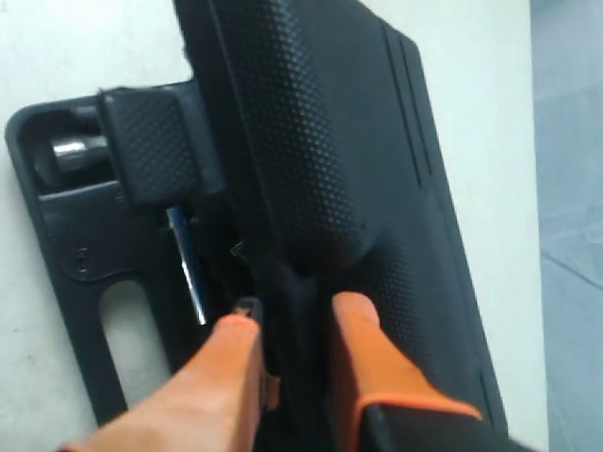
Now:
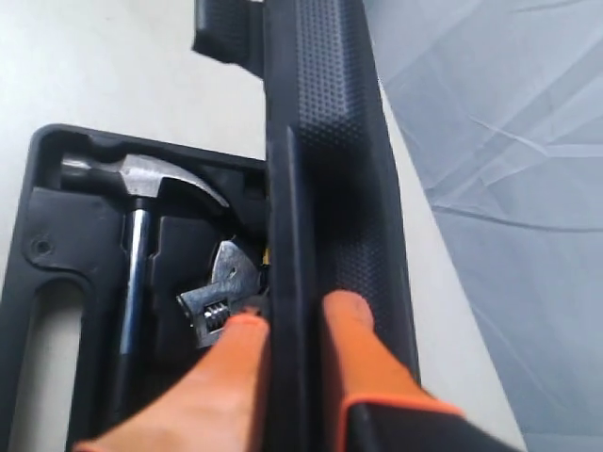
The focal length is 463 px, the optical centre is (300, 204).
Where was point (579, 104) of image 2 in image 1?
out of view
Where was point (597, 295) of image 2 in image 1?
out of view
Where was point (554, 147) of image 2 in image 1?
out of view
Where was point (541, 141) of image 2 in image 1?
out of view
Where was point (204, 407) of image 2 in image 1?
on the gripper
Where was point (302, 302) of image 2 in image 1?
moved
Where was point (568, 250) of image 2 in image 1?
out of view
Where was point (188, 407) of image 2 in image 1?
on the gripper
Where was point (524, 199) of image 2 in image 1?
out of view
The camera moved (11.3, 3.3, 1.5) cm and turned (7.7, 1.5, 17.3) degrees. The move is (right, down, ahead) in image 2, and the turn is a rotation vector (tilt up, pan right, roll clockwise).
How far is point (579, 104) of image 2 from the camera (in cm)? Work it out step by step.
Same point in image 1: out of view, so can't triangulate
Depth ≈ 36.7 cm
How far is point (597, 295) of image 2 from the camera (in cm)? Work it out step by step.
Same point in image 1: out of view, so can't triangulate
Depth ≈ 38.1 cm
